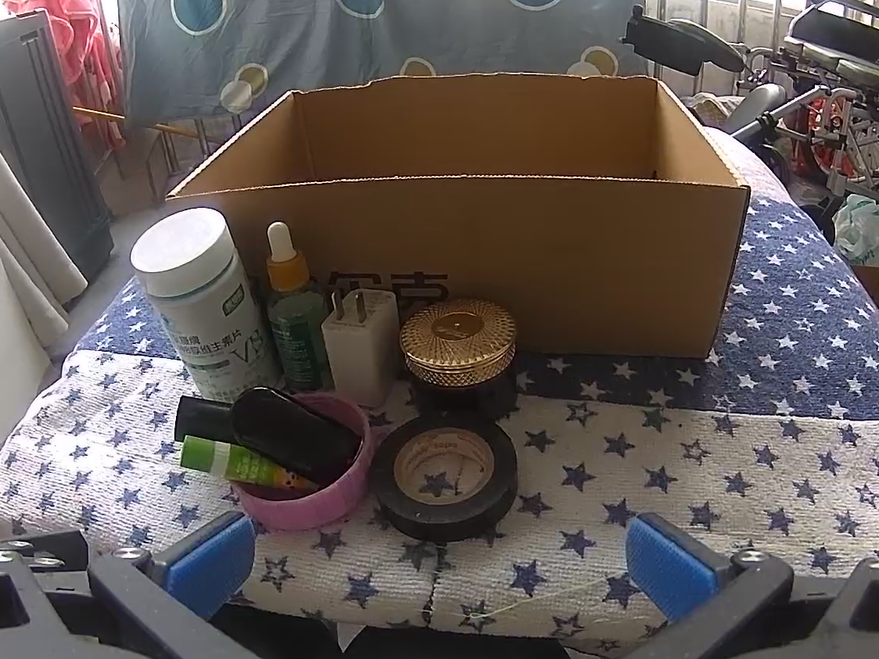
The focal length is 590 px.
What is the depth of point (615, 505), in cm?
25.6
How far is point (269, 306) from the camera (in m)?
0.30
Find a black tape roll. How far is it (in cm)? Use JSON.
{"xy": [445, 477], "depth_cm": 27.7}
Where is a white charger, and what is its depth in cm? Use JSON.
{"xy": [360, 346], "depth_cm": 29.6}
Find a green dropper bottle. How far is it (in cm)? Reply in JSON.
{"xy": [295, 317], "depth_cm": 30.1}
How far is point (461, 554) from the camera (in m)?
0.24
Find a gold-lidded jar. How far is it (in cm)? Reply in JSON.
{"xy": [460, 349], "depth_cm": 27.8}
